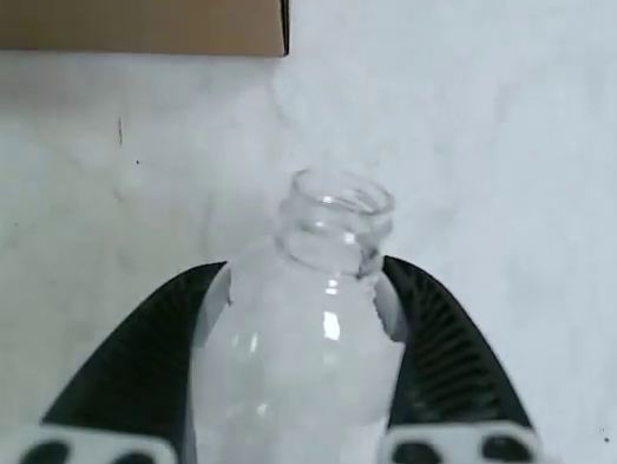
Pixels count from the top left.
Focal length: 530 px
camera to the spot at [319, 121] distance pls 0.215 meters
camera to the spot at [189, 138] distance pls 0.212 meters
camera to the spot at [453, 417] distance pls 0.086 meters
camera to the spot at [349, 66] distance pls 0.221 meters
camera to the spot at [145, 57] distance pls 0.222 meters
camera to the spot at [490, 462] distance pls 0.077 meters
